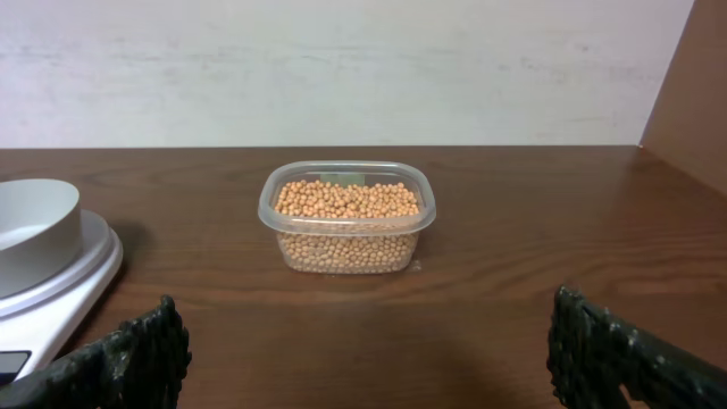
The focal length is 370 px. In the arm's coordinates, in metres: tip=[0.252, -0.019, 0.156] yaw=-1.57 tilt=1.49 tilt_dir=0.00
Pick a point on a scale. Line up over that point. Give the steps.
Scale: at (43, 311)
Spot straight below the gripper: below the picture
Gap right in the picture ≈ -0.241 m
Gap up in the picture ≈ 0.134 m
Picture right, in the arm's axes = (cos(yaw), sin(yaw)) = (cos(-1.57), sin(-1.57)) = (0.001, -1.000)
Picture up, in the arm's axes = (-sin(yaw), cos(yaw)) = (1.000, 0.001)
Move = gap right * picture right + gap up * picture up = -0.241 * (0.001, -1.000) + 0.134 * (1.000, 0.001) = (0.134, 0.241) m
Goal = tip + move = (0.252, -0.019) + (0.134, 0.241) = (0.386, 0.222) m
Distance to move = sqrt(0.134^2 + 0.241^2) = 0.276 m
Lined up to begin with (within 0.02 m)? 0.276 >= 0.02, so no
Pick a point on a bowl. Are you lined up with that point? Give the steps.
Bowl: at (39, 200)
Spot straight below the gripper: below the picture
Gap right in the picture ≈ -0.289 m
Gap up in the picture ≈ 0.217 m
Picture right, in the arm's axes = (cos(yaw), sin(yaw)) = (cos(-1.57), sin(-1.57)) = (0.001, -1.000)
Picture up, in the arm's axes = (-sin(yaw), cos(yaw)) = (1.000, 0.001)
Move = gap right * picture right + gap up * picture up = -0.289 * (0.001, -1.000) + 0.217 * (1.000, 0.001) = (0.217, 0.289) m
Goal = tip + move = (0.252, -0.019) + (0.217, 0.289) = (0.469, 0.270) m
Distance to move = sqrt(0.217^2 + 0.289^2) = 0.361 m
Lined up (within 0.02 m)? 0.361 >= 0.02, so no
